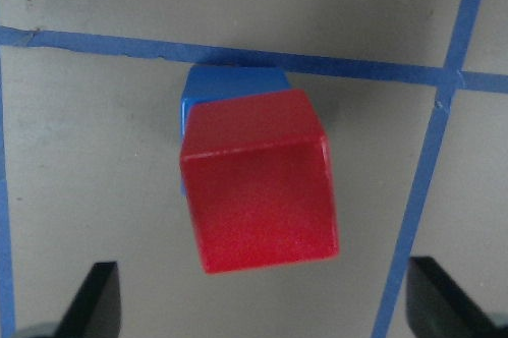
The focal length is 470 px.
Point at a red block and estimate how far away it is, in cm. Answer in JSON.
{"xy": [256, 160], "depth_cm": 15.2}
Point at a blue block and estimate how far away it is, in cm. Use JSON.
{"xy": [210, 83], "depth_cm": 21.6}
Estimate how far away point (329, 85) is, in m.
0.25
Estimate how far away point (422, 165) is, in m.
0.26
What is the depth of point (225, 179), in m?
0.15
